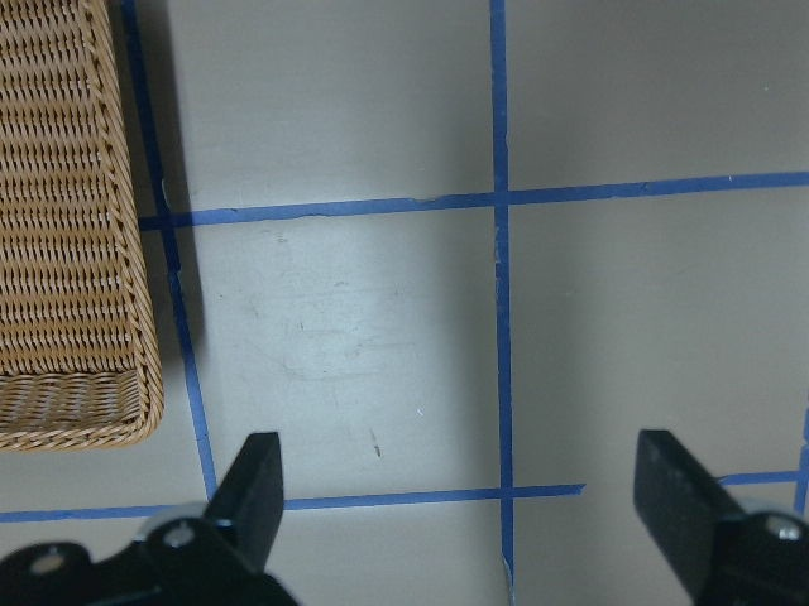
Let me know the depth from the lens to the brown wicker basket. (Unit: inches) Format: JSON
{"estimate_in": 17}

